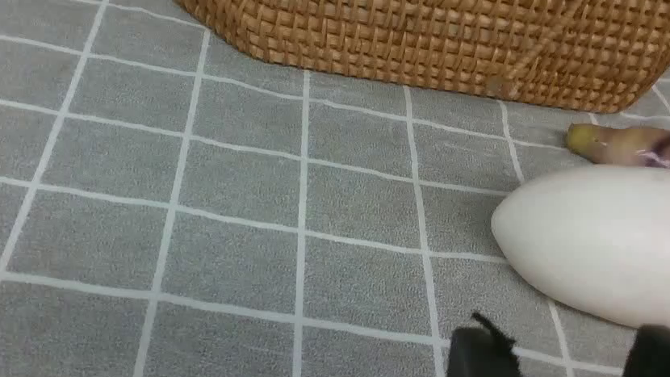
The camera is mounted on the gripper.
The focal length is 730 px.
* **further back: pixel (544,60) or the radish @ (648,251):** pixel (544,60)
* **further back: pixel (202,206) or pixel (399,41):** pixel (399,41)
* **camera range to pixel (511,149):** 0.33 m
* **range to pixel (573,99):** 0.36 m
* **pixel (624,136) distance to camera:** 0.33 m
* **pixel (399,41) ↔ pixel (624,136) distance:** 0.11 m
